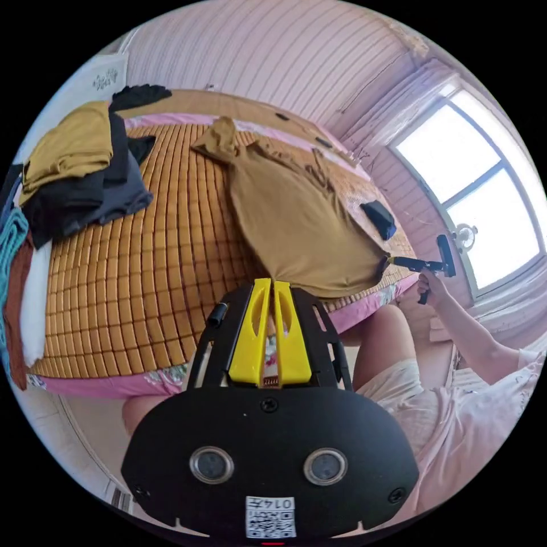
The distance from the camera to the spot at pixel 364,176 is 93 centimetres.
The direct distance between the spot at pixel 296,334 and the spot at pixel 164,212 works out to 32 centimetres.
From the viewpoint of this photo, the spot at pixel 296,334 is 8 centimetres away.
